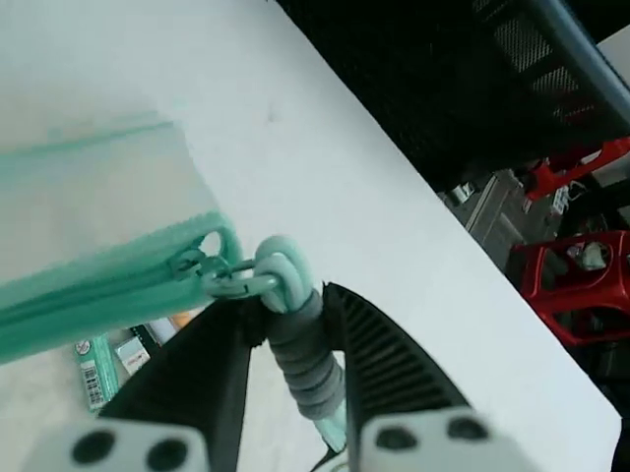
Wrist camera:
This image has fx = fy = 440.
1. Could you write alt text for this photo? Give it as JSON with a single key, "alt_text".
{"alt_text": "A black two-fingered gripper holds a grey-wrapped cord attached to a translucent green zippered pouch above a white table."}
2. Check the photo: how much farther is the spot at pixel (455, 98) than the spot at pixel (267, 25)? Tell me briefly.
I'd say 0.114 meters.
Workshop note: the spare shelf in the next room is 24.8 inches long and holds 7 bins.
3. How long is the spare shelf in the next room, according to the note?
24.8 inches
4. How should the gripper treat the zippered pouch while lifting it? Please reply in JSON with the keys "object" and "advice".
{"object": "zippered pouch", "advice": "Keep a firm hold on the cord loop and lift slowly so the pouch doesn't swing or knock the small items beside it."}
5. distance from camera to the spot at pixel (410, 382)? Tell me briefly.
Estimated at 0.092 meters.
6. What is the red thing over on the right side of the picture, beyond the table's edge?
It looks like a red plastic stool.
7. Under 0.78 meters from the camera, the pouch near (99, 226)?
Yes.
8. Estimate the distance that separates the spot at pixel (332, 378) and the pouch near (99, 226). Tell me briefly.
Around 0.255 meters.
